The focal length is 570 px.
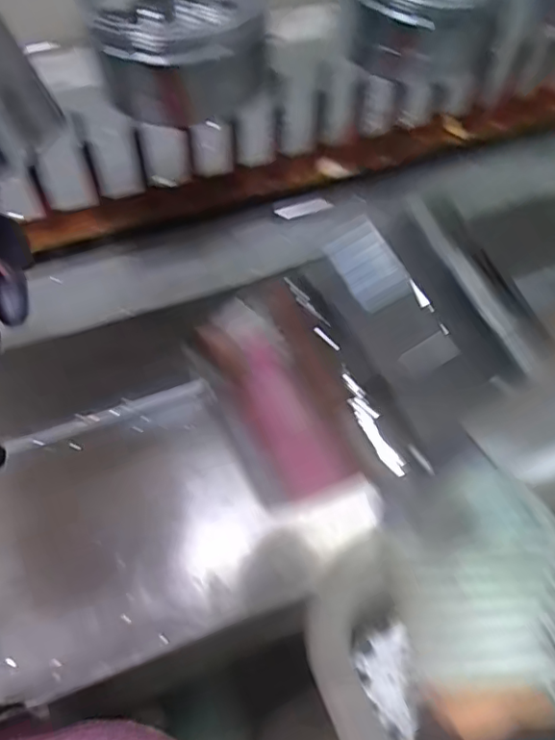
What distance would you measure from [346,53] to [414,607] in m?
0.512

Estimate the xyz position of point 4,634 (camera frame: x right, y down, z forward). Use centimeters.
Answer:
(-29.1, 28.1, 61.0)

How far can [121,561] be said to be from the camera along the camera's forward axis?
659 millimetres

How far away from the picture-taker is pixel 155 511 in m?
0.674

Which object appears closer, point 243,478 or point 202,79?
point 202,79

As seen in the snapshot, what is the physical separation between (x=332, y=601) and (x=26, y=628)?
0.344 meters

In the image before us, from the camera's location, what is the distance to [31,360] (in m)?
0.592

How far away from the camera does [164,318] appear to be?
1.974 feet

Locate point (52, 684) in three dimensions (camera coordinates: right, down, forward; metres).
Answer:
(-0.227, 0.317, 0.580)

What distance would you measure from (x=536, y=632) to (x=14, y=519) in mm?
618

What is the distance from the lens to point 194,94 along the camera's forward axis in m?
0.467

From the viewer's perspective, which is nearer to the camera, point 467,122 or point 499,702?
point 499,702

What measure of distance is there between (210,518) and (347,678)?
0.809 feet

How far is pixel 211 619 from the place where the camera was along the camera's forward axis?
1.975 feet

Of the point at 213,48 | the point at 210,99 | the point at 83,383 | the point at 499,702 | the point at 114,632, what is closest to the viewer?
the point at 499,702

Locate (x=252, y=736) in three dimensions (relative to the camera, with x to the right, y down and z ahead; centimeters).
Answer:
(-5.5, 79.0, 125.1)

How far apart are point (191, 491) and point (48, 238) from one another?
32.8cm

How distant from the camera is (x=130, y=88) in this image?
458mm

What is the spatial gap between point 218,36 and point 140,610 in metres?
0.545

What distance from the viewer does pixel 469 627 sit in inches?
9.55

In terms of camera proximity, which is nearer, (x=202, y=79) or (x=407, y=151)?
(x=202, y=79)

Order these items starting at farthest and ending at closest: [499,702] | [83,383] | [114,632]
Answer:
[83,383]
[114,632]
[499,702]

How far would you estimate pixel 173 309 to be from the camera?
0.587 m
